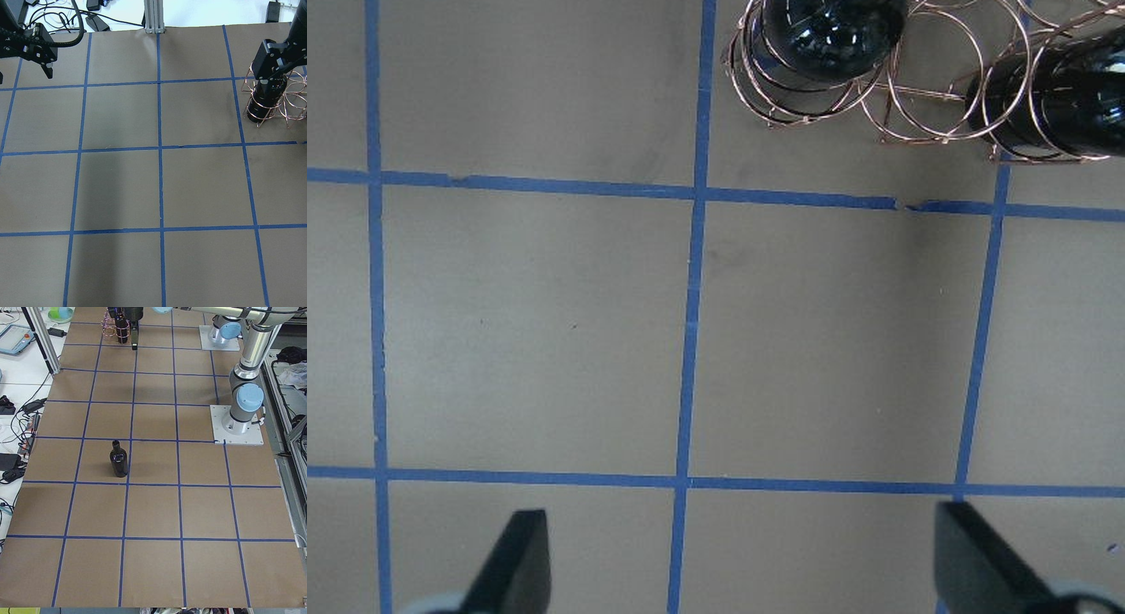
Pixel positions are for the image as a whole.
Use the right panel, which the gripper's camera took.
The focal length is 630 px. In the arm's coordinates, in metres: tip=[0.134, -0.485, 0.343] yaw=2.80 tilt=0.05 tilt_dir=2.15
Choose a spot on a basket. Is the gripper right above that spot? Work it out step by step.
Basket: at (934, 93)
Where the gripper would land: (690, 307)
Gap right in the image ≈ 0.186 m
Gap up in the image ≈ 0.161 m
Image right, in the arm's axes = (cos(yaw), sin(yaw)) = (cos(2.80), sin(2.80)) = (-0.942, 0.335)
Image up, in the arm's axes = (-sin(yaw), cos(yaw)) = (-0.335, -0.942)
Move = gap right × image right + gap up × image up = 0.186 × (-0.942, 0.335) + 0.161 × (-0.335, -0.942) = (-0.229, -0.089) m
Goal = tip + move = (0.134, -0.485) + (-0.229, -0.089) = (-0.095, -0.574) m
Distance to move = √((-0.229)² + (-0.089)²) = 0.246 m
Lined up (within 0.02 m)? 0.246 ≥ 0.02, so no
